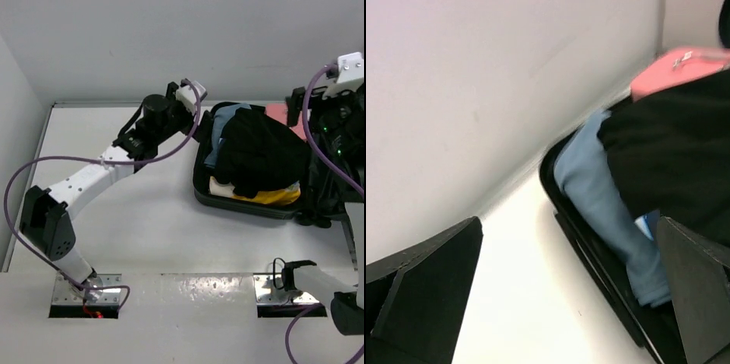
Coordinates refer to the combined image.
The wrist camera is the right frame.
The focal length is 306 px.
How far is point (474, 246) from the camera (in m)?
0.140
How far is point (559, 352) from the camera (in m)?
0.419
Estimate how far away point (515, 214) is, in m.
0.570
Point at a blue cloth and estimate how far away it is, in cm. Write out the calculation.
Location: (599, 194)
Opposite edges: (577, 133), (637, 300)
Apparent size = √((637 - 577)² + (300 - 133)²) = 177 px
Actual size ≈ 23.9 cm
Depth = focal length · actual size / apparent size = 306 · 23.9 / 177 = 41.3 cm
